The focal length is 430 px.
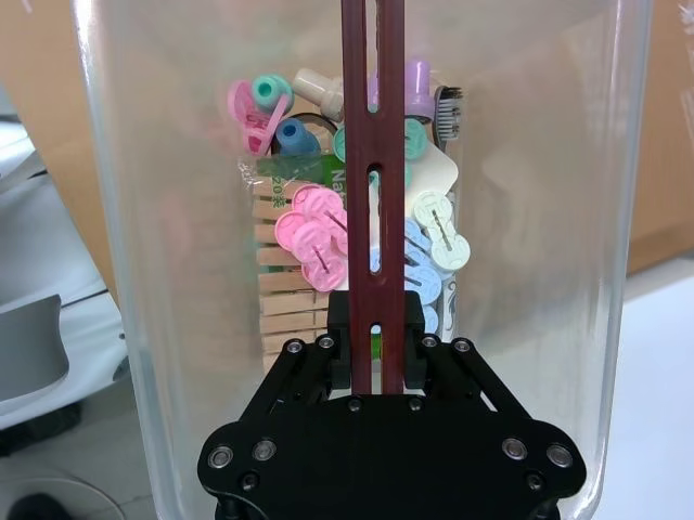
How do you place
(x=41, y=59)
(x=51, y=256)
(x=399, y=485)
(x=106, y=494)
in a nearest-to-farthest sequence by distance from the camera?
(x=399, y=485) < (x=41, y=59) < (x=51, y=256) < (x=106, y=494)

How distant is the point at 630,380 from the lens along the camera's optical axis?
1.290ft

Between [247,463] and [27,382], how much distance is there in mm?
375

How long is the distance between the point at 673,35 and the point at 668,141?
0.299ft

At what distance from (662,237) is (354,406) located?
416mm

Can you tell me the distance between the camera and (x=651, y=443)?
15.84 inches

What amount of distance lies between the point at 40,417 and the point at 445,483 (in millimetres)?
1121

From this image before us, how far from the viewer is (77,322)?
54.8 cm

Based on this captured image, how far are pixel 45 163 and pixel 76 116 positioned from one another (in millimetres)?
53

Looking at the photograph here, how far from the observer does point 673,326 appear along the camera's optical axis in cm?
38.3

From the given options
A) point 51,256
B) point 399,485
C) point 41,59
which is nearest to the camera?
point 399,485

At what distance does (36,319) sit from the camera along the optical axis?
391mm

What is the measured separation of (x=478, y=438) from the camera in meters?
0.11

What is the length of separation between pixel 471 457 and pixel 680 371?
40.3cm

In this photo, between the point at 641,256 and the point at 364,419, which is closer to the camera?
the point at 364,419

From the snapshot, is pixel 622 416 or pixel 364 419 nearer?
pixel 364 419

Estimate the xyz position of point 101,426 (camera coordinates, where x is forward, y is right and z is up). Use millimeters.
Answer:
(963, -557, -380)

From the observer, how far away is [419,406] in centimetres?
12.2

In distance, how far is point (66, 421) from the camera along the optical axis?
93.7 cm

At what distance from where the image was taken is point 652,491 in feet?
1.34

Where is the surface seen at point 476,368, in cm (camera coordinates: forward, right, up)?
(14.3, 4.4, -3.7)

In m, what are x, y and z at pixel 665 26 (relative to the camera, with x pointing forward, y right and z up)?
(0.372, 0.282, 0.206)
